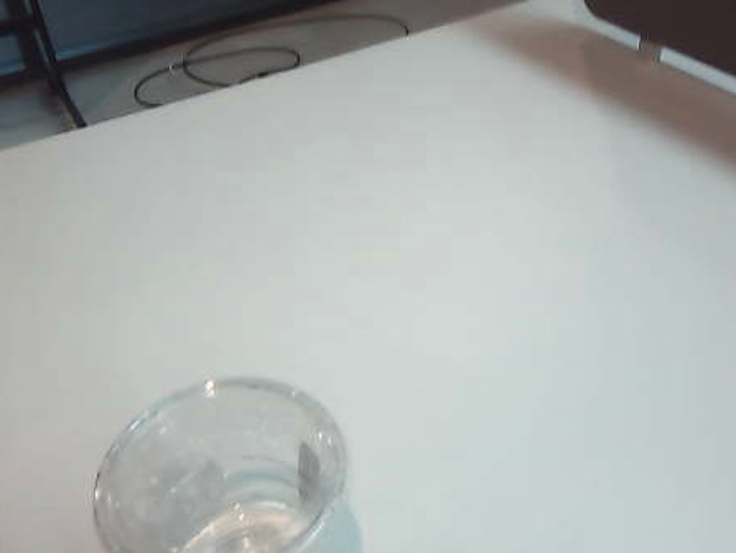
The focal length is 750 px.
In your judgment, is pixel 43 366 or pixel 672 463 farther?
pixel 43 366

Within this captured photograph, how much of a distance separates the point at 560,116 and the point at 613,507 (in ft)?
1.408

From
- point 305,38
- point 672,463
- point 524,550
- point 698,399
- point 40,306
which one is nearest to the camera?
point 524,550

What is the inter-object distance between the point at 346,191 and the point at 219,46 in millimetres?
2203

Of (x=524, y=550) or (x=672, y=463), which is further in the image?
(x=672, y=463)

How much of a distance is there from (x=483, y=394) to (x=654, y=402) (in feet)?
0.323

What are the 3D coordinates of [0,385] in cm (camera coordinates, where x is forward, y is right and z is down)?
(47.3, -23.4, 7.0)

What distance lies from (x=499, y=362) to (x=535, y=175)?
0.225 meters

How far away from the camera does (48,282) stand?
0.554m

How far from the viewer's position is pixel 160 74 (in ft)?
8.178

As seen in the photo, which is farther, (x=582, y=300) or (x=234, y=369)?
(x=582, y=300)

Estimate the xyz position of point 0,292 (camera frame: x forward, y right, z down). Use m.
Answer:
(0.548, -0.269, 0.012)

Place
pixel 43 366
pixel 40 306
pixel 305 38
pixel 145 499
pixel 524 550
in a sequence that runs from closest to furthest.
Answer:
pixel 145 499, pixel 524 550, pixel 43 366, pixel 40 306, pixel 305 38

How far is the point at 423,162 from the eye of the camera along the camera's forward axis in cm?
66.2

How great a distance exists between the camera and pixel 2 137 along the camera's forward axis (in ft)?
7.354

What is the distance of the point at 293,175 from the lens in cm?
65.5

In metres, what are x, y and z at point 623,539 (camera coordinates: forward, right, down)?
(0.370, 0.127, 0.131)

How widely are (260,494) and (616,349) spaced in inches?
10.67

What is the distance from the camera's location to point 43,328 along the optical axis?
1.686 feet

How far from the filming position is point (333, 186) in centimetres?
63.8

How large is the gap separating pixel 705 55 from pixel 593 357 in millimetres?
412

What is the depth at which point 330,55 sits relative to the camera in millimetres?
2548

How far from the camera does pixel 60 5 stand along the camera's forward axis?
8.162 ft
